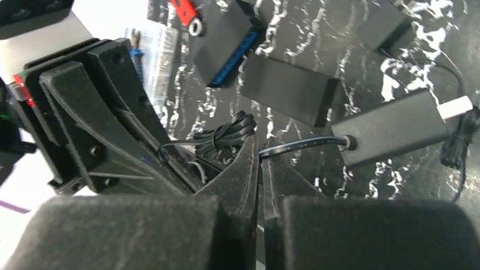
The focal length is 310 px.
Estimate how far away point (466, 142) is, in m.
0.296
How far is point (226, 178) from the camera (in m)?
0.094
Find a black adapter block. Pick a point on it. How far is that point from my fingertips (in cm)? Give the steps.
Where the fingertips would meet: pixel (249, 141), depth ≈ 14.9 cm
Black adapter block: pixel (230, 38), depth ≈ 49.1 cm
Ahead = object depth − fingertip depth = 49.1 − 14.9 = 34.2 cm
Right of the fingertips ≈ -4.8 cm
Down from the fingertips ≈ -12.2 cm
Distance = √(ahead² + right² + down²) = √(34.2² + (-4.8)² + (-12.2)²) = 36.6 cm
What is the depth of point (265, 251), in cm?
5.3
